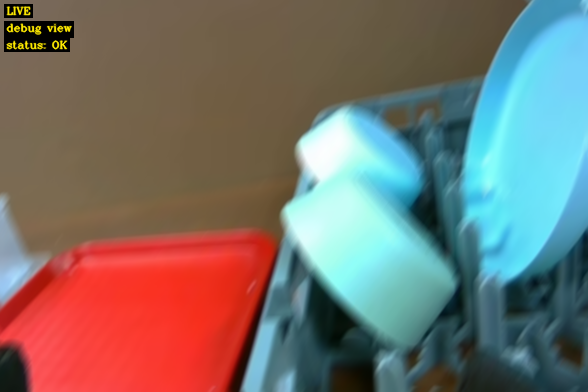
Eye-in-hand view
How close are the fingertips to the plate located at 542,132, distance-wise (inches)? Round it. 12 inches.
